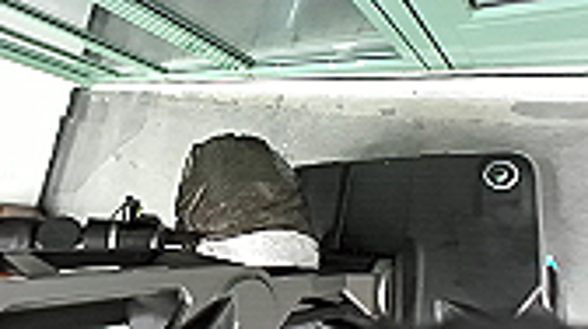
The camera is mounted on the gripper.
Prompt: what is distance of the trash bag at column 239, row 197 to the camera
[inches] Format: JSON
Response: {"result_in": 24.5}

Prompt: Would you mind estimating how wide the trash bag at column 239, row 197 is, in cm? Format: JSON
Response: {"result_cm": 24.1}

